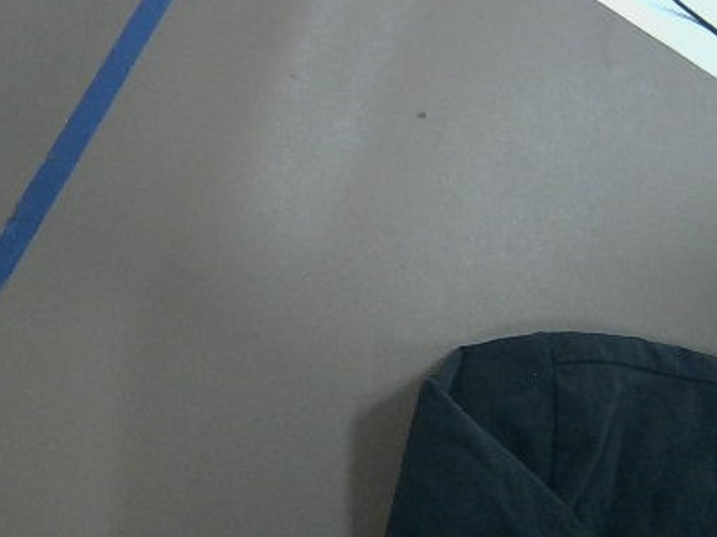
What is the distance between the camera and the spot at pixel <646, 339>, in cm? 38.3
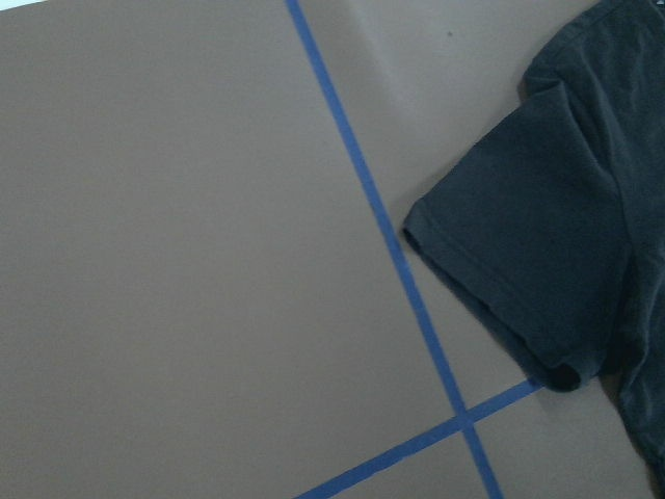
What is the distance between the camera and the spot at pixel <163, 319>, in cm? 32.5
